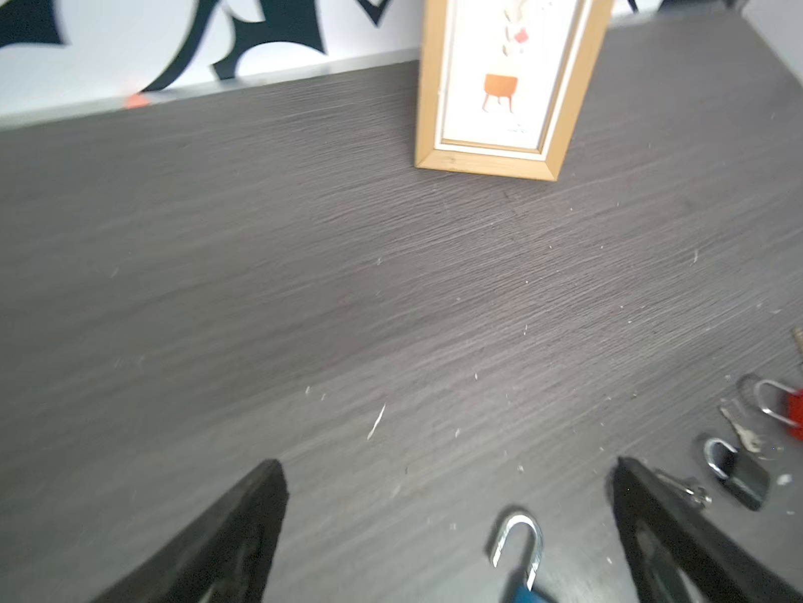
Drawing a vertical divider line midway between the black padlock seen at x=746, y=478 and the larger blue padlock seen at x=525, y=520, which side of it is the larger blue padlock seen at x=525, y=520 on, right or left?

left

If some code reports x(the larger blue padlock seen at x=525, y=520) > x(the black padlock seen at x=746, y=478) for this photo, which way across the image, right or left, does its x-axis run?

left

